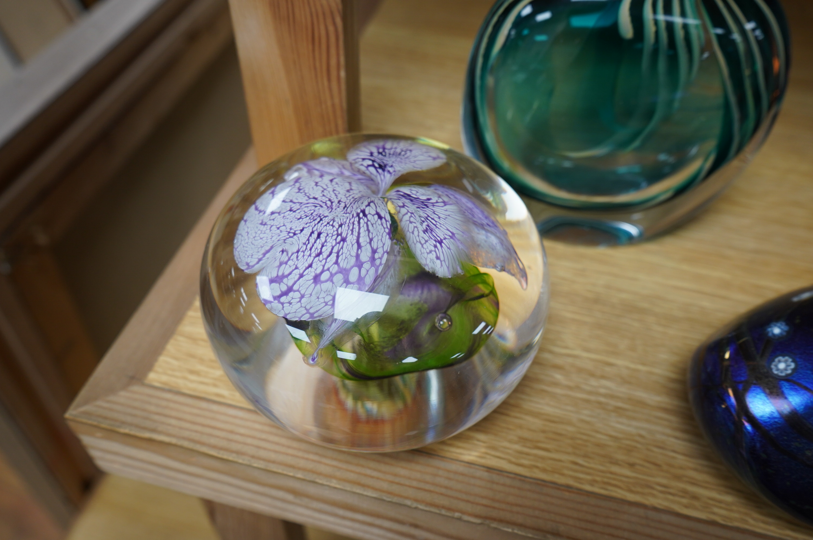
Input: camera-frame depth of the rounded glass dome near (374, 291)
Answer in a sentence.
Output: From the lens, the rounded glass dome near (374, 291) is about 7.0 inches away.
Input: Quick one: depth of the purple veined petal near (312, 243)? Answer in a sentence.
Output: Along the camera's viewing axis, the purple veined petal near (312, 243) is 7.1 inches out.
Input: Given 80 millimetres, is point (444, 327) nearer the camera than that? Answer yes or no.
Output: No.
